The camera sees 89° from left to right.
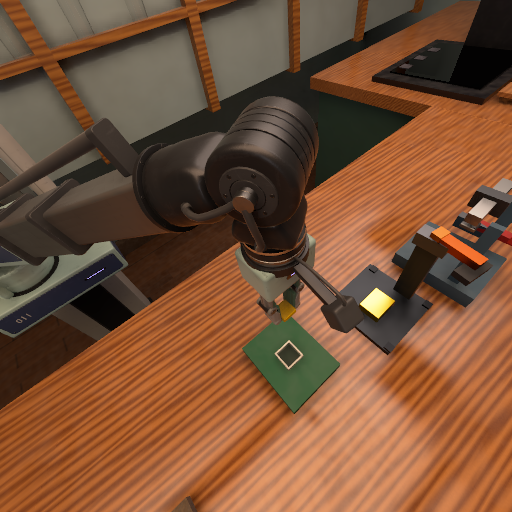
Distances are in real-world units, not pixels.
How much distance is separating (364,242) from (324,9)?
159.6 cm

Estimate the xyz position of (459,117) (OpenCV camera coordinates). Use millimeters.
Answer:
(810, -551, 1039)

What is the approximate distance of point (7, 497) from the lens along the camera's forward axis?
482 millimetres

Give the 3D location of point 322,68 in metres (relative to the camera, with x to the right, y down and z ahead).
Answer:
(0.682, -1.924, 2.678)

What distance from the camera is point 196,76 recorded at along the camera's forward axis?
4.172 feet

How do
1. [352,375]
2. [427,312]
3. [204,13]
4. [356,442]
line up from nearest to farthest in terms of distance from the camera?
[356,442], [352,375], [427,312], [204,13]

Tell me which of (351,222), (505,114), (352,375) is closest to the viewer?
(352,375)

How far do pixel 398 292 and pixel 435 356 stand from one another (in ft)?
0.480

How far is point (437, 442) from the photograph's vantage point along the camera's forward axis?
1.464 feet

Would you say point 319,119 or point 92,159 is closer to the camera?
point 92,159

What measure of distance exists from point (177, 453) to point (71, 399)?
27.9cm

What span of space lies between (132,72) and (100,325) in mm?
1113

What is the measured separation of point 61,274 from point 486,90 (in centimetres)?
171.3

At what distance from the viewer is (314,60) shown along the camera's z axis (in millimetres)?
2559

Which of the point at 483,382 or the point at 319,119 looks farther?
the point at 319,119

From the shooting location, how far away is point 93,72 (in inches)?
40.33

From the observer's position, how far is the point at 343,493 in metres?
0.424

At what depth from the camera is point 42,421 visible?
555 mm

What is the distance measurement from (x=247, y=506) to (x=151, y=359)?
33.6cm

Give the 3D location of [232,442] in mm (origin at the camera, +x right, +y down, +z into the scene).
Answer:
(-44, 348, 486)

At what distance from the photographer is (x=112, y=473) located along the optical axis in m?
0.483

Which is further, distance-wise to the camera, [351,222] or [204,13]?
[204,13]

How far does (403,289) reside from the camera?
58.9 cm
